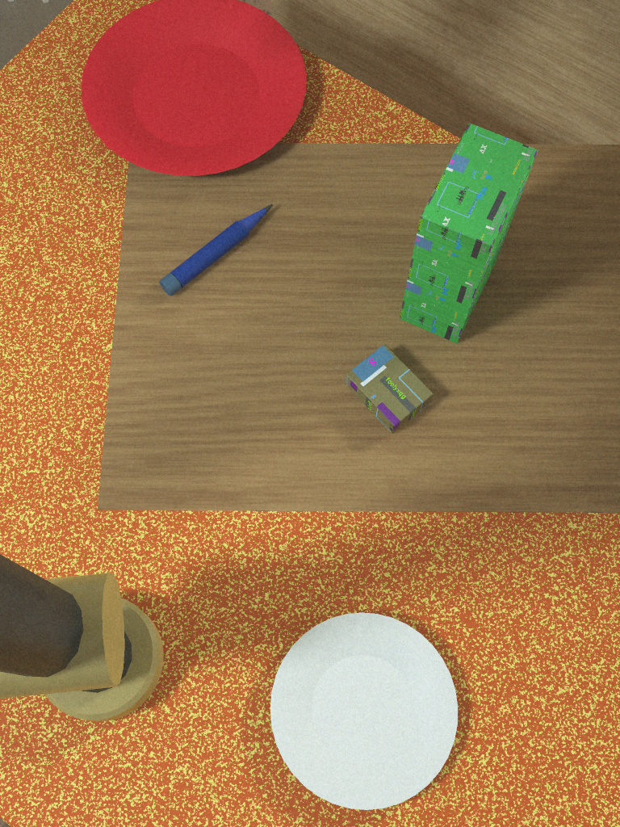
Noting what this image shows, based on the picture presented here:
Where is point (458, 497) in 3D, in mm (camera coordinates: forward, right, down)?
(802, 131, 74)

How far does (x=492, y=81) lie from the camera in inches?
48.62

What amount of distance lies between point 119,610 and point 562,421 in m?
0.43

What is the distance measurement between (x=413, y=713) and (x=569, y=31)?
2.685ft

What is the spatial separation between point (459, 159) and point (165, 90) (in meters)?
0.38

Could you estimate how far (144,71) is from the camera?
3.155ft

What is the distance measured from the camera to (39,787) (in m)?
0.72

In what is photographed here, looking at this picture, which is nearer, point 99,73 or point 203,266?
point 203,266

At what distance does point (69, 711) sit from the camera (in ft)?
2.31

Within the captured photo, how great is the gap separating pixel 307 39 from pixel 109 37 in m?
0.53

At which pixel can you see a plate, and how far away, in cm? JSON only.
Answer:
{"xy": [364, 711], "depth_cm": 73.4}

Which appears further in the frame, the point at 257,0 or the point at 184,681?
the point at 257,0

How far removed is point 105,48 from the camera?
0.95 meters

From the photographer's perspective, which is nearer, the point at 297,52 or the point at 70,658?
the point at 70,658

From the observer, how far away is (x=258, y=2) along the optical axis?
179.6cm

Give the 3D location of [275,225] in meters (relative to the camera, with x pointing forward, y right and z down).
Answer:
(0.900, -0.034, -0.186)

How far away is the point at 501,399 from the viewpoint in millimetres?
835

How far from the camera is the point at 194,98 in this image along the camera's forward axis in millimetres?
950
